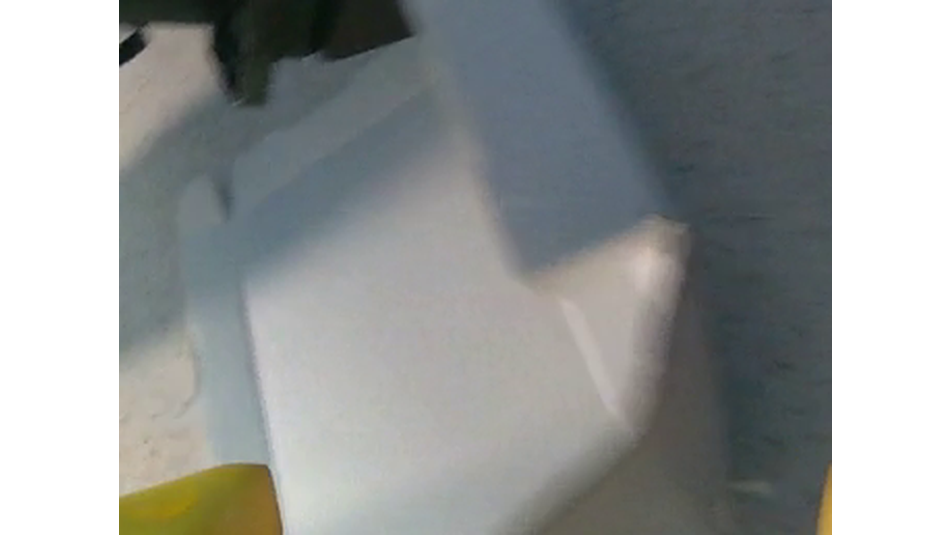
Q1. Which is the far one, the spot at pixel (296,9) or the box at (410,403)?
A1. The box at (410,403)

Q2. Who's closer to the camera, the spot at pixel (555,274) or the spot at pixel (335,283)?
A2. The spot at pixel (555,274)

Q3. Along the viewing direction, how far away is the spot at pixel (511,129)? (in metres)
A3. 0.151 meters

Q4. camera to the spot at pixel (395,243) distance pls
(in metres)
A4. 0.329 meters

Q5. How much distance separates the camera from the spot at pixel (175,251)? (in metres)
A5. 0.399 meters

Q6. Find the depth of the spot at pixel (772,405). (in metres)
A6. 0.232 meters

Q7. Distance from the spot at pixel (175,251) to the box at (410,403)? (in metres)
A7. 0.166 meters

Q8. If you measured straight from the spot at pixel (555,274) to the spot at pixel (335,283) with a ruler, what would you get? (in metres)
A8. 0.215 meters

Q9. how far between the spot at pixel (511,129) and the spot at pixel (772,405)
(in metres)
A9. 0.131 meters

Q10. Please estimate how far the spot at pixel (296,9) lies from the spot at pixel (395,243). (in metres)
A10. 0.116 meters

